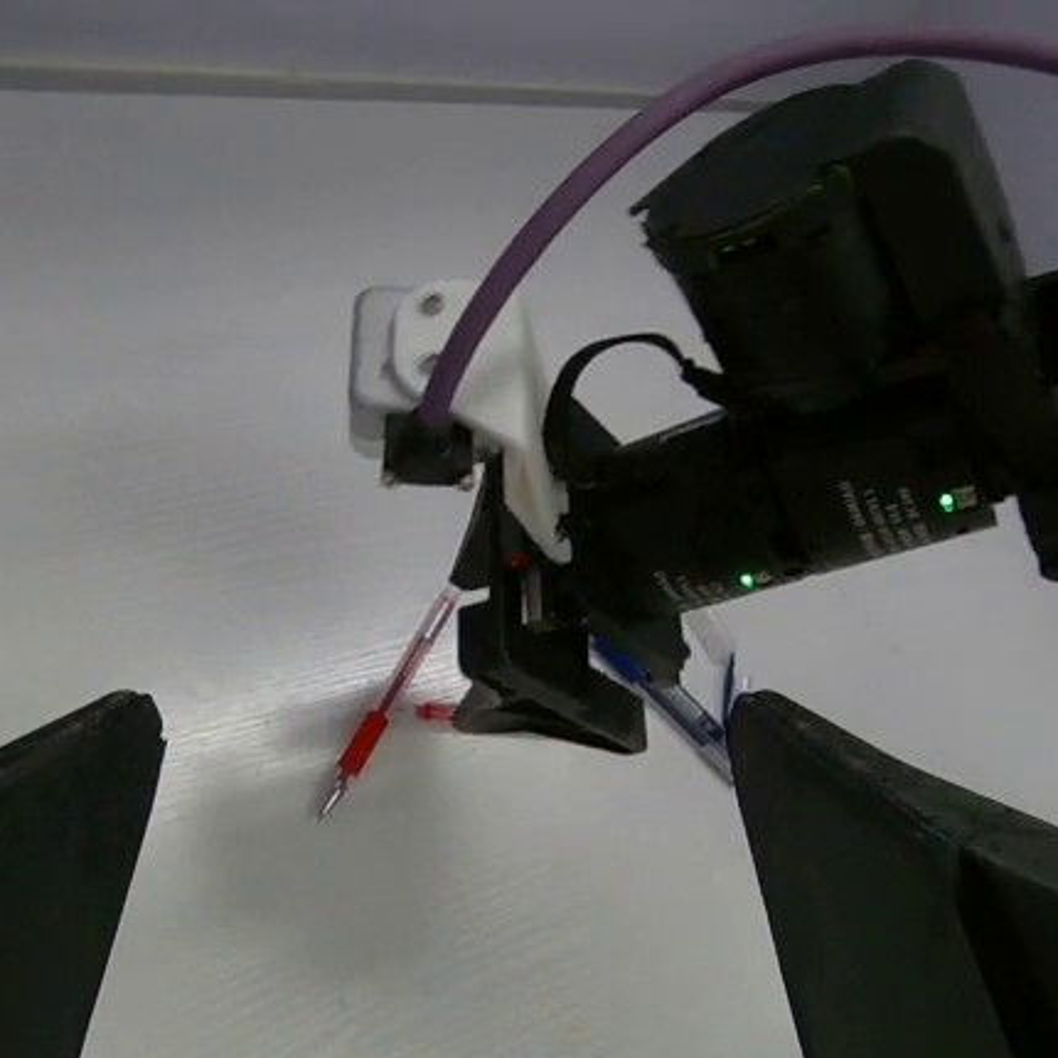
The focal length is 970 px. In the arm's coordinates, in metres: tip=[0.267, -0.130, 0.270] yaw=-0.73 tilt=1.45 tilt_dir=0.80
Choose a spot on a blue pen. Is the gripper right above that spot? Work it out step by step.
Blue pen: pixel (677, 707)
Where the gripper would land: (227, 994)
Offset right in the image ≈ 0.204 m
Offset up in the image ≈ 0.147 m
Image right, in the arm's axes = (cos(yaw), sin(yaw)) = (cos(-0.73), sin(-0.73)) = (0.745, -0.667)
Image up, in the arm's axes = (-sin(yaw), cos(yaw)) = (0.667, 0.745)
Move = offset right · image right + offset up · image up = 0.204 · (0.745, -0.667) + 0.147 · (0.667, 0.745) = (0.250, -0.027) m
New position = tip + move = (0.267, -0.130) + (0.250, -0.027) = (0.517, -0.157) m
Length of the move = √(0.250² + (-0.027)²) = 0.251 m
Lined up (within 0.02 m)? 0.251 ≥ 0.02, so no
